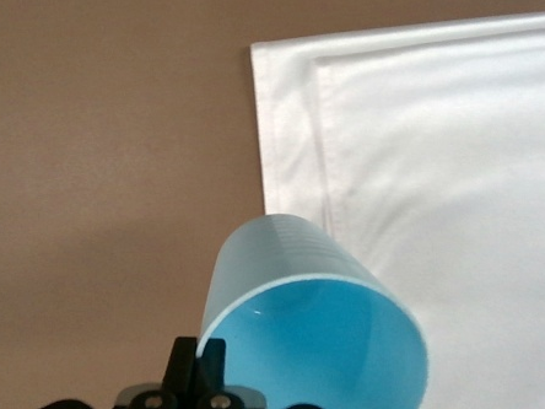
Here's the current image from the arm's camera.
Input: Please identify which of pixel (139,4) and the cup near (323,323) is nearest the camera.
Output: The cup near (323,323)
